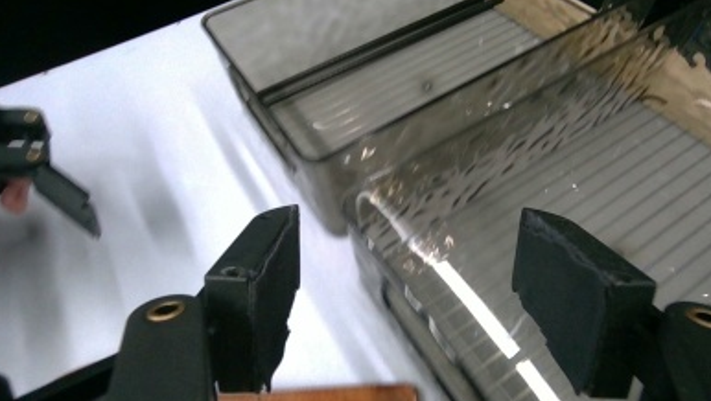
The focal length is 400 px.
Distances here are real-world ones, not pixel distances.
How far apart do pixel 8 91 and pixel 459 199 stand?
40.9 cm

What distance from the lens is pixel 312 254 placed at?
0.24 m

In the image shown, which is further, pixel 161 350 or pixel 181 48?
pixel 181 48

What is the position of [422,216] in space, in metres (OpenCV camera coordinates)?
(0.039, 0.009, 0.232)

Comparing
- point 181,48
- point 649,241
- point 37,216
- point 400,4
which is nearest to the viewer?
point 649,241

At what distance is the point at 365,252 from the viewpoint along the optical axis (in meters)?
0.17

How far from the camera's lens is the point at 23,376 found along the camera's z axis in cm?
22.3

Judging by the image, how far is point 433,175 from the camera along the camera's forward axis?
20.4 centimetres

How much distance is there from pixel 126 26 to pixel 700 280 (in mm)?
565

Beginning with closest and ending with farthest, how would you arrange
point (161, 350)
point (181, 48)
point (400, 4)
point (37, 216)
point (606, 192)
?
point (161, 350) → point (606, 192) → point (37, 216) → point (400, 4) → point (181, 48)

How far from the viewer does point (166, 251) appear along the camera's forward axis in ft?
0.85

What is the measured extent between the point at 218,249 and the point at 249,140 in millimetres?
91

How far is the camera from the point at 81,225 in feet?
0.69

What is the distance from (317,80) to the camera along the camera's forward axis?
1.073ft

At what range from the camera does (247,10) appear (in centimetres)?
27.6

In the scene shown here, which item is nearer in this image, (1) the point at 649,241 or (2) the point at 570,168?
(1) the point at 649,241

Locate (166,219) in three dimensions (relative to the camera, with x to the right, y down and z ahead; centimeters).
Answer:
(-12.6, 1.3, 27.1)

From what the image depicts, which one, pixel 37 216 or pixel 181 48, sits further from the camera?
pixel 181 48

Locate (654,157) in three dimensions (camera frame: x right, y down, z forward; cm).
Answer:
(19.7, -2.8, 25.5)

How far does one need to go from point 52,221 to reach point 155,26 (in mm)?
277

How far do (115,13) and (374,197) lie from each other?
43.6 centimetres

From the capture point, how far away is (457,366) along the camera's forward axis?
129 millimetres

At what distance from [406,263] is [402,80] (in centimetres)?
16.0
